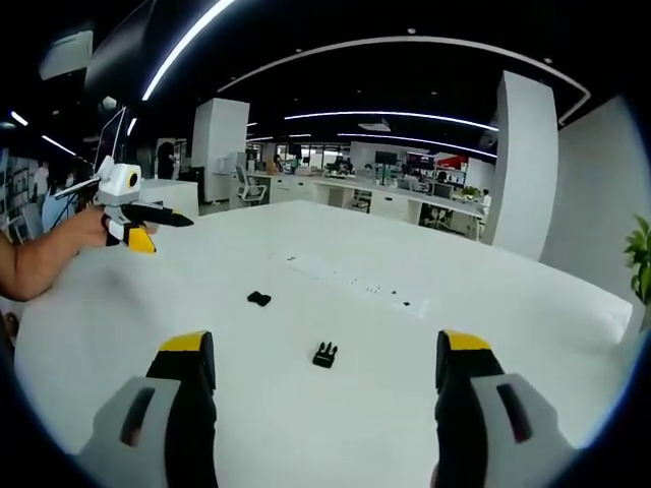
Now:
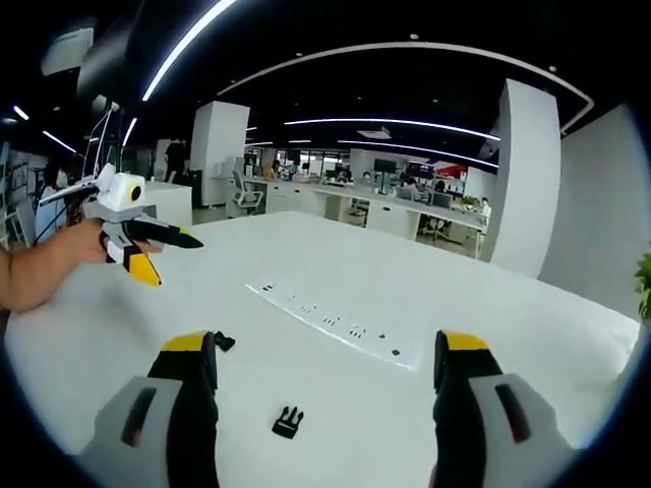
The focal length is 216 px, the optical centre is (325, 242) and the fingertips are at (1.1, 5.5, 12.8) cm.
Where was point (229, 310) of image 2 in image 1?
[252, 279]
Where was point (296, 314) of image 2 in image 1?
[319, 276]
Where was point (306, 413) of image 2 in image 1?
[339, 347]
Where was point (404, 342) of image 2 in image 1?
[413, 297]
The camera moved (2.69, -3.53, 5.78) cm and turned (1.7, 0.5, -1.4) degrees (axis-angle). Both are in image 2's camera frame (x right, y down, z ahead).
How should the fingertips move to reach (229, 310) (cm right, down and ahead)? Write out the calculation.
Match in image 1: (252, 279)
Lens distortion: too large to triangulate
Depth ≈ 27.5 cm
Right of the camera ≈ -13.7 cm
Down from the camera ≈ 9.8 cm
From the fingertips = (right, down, depth) - fingertips = (-13.7, 9.8, 27.5) - (1.1, 5.5, 12.8) = (-14.8, 4.3, 14.7) cm
Between the fingers? no
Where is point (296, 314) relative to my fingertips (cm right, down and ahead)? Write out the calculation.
Match in image 1: (319, 276)
Lens distortion: too large to triangulate
Depth ≈ 29.3 cm
Right of the camera ≈ -4.1 cm
Down from the camera ≈ 10.3 cm
From the fingertips = (right, down, depth) - fingertips = (-4.1, 10.3, 29.3) - (1.1, 5.5, 12.8) = (-5.2, 4.8, 16.5) cm
Between the fingers? no
